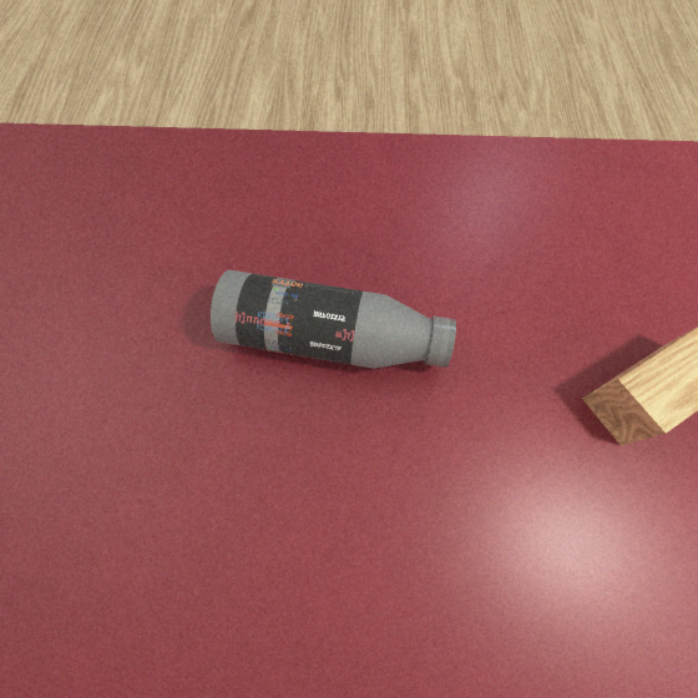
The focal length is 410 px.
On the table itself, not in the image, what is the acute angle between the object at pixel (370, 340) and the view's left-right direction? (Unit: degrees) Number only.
10

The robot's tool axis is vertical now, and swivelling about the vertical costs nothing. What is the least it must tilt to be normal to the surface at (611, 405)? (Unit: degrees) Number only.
90

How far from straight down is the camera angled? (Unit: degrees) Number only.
23

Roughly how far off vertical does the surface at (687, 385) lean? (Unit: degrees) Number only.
90

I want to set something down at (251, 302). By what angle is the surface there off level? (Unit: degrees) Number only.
14

